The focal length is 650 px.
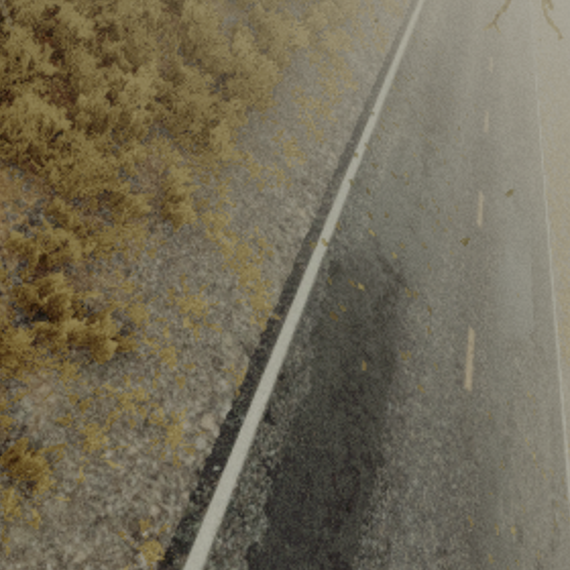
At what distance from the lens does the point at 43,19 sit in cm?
789

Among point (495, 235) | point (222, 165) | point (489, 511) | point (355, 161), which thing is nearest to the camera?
point (222, 165)

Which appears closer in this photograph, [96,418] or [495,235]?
[96,418]

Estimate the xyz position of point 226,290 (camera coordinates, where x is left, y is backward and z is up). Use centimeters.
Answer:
(68, -814, -3)

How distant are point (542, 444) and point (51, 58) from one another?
10.6 metres

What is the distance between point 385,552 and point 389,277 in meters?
4.35

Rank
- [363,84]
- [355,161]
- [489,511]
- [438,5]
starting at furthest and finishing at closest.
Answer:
1. [438,5]
2. [363,84]
3. [355,161]
4. [489,511]

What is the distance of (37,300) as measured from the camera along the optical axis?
6.02 metres

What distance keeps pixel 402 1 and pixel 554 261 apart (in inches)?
354

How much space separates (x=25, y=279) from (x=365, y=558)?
4722 mm

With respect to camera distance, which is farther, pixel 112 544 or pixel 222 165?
pixel 222 165

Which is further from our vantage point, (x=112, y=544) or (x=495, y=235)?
(x=495, y=235)

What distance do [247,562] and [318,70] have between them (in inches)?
361

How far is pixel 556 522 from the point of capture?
37.5 ft

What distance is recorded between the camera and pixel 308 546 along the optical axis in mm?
7090

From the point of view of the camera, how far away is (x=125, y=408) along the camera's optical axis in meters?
6.45

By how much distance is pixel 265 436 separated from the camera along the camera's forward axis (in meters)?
7.37

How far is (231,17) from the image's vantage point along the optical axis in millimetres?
10999

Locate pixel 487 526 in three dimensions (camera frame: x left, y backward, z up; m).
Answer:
(-3.01, -9.61, -3.51)

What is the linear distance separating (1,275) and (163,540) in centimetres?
277

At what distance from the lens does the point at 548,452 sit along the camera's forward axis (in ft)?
40.5

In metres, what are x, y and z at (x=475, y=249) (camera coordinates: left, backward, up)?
(-4.17, -13.78, 0.80)

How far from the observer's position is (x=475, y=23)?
76.8 feet
